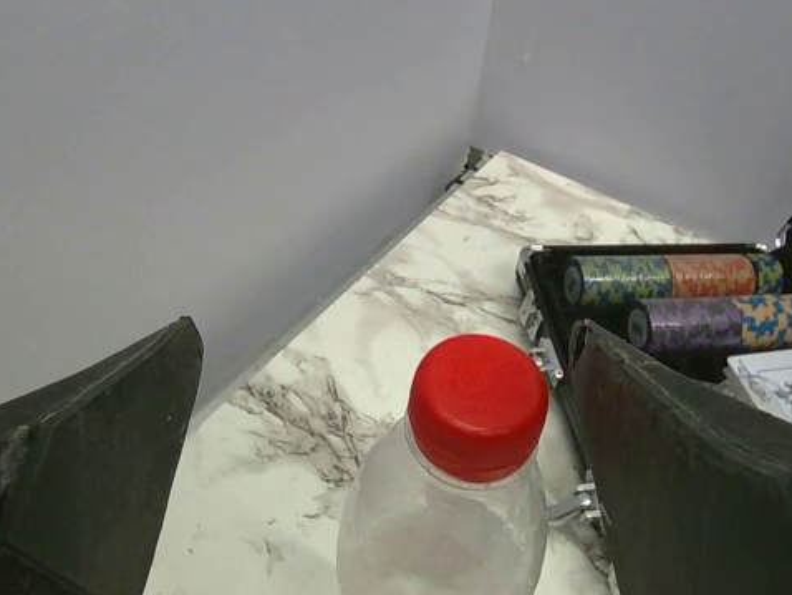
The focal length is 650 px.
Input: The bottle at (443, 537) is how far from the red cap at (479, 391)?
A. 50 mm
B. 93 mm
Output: A
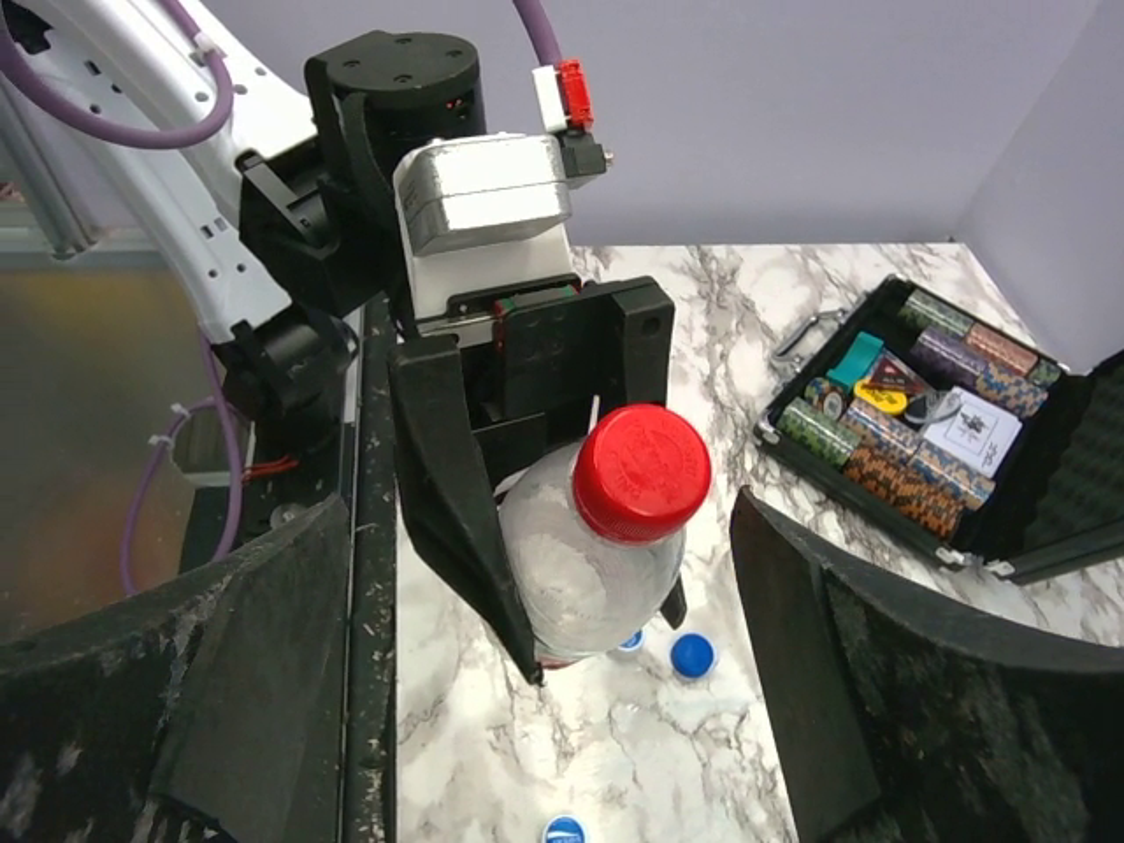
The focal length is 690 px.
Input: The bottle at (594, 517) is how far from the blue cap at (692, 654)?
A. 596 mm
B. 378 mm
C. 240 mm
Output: B
